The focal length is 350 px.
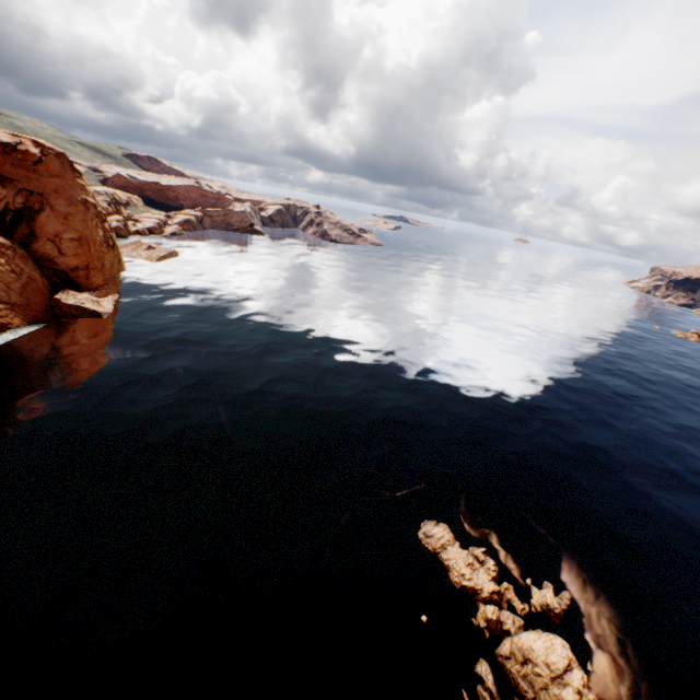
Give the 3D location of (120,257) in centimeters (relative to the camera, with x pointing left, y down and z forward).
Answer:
(4106, -1656, 6272)

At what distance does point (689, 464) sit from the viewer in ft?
126

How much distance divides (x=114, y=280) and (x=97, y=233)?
8.75 meters

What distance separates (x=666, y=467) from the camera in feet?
122

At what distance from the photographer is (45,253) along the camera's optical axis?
4688cm

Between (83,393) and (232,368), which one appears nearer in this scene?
(83,393)

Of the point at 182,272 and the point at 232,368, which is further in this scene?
the point at 182,272

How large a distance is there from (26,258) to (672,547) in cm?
7124

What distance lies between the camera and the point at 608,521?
2877cm

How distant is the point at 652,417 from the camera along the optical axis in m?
47.2

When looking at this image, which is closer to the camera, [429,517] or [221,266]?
[429,517]

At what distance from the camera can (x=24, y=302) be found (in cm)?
4128

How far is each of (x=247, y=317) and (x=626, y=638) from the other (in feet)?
169

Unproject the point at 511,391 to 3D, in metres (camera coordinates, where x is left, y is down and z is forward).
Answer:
(-21.65, 5.50, 46.97)

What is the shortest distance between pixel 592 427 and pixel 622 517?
14978mm

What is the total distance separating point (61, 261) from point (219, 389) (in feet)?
110

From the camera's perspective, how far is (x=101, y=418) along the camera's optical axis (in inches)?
1163

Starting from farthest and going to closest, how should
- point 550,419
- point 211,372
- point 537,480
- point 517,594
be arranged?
point 550,419 > point 211,372 > point 537,480 > point 517,594

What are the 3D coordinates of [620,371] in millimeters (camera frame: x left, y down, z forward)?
(-47156, 3715, 60969)

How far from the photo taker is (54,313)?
43156 mm

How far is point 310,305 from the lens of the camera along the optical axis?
64.3 metres

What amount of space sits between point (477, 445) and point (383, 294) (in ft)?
164

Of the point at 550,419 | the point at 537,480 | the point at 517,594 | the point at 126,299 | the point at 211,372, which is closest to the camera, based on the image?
the point at 517,594
